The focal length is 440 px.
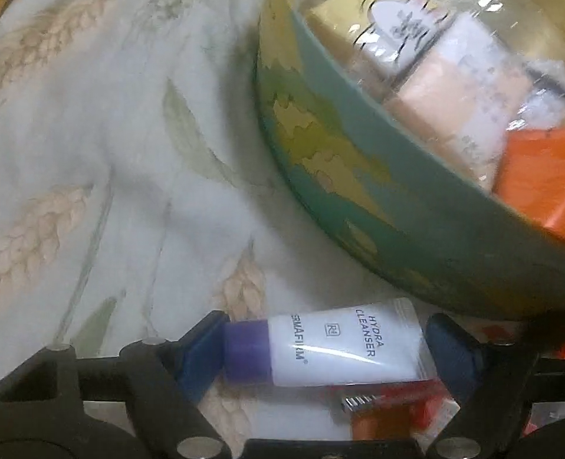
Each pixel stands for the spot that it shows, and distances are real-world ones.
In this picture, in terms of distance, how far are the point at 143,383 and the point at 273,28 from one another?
0.420 feet

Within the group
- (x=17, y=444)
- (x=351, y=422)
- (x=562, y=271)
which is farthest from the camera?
(x=351, y=422)

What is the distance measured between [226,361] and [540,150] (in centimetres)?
17.5

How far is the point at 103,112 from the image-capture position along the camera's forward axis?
18.4 centimetres

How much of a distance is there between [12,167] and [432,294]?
190 millimetres

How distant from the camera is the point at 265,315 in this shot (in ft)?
0.56

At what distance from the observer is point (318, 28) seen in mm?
192

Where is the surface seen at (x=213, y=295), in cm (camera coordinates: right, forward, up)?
(-2.7, 17.0, -2.6)

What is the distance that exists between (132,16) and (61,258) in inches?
5.18

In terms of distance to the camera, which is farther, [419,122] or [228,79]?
[228,79]

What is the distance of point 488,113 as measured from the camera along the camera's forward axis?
178 millimetres

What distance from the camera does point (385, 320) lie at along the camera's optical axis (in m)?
0.14

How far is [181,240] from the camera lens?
17.5 centimetres

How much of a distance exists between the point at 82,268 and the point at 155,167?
0.05 meters

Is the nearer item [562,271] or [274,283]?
[562,271]

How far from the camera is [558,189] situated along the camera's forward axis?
17.0 centimetres

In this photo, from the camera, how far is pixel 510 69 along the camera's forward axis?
0.18 metres

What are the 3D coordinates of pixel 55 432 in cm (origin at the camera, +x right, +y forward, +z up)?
(-3.9, 6.1, -3.4)

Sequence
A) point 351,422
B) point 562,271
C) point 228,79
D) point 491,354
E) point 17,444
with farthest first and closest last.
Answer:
point 228,79
point 351,422
point 562,271
point 491,354
point 17,444

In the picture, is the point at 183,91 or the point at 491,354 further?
the point at 183,91

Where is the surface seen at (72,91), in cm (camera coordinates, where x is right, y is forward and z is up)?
(-10.1, 18.5, 6.3)

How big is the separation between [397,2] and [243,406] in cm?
20.2

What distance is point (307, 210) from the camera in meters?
0.19
